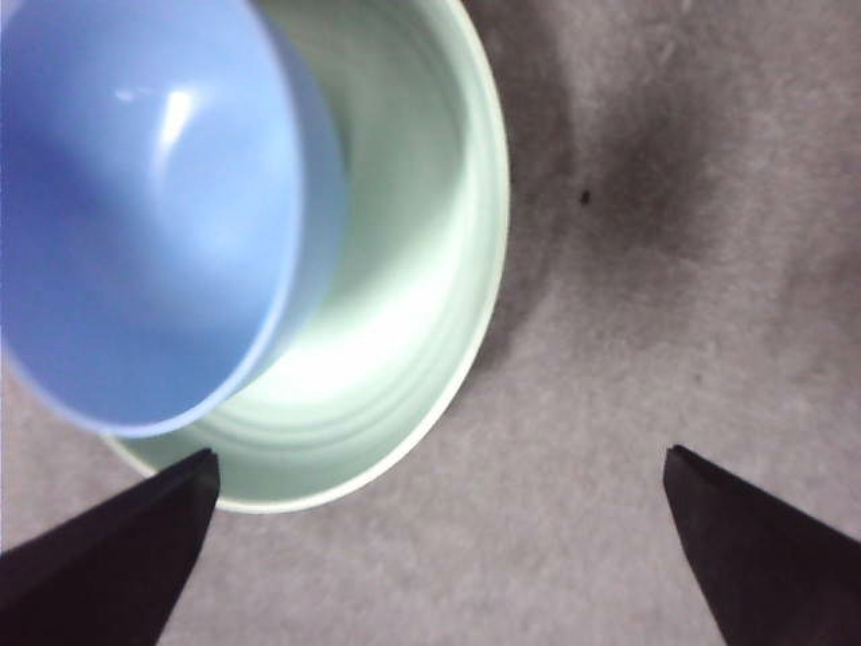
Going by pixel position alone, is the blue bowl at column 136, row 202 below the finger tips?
no
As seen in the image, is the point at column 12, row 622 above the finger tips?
no
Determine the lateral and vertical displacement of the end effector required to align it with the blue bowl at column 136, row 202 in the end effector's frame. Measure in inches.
4.6 in to the left; 1.2 in up
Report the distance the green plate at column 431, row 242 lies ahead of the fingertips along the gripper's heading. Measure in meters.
~0.086 m
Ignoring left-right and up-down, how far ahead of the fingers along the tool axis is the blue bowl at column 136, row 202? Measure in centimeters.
~12.9 cm
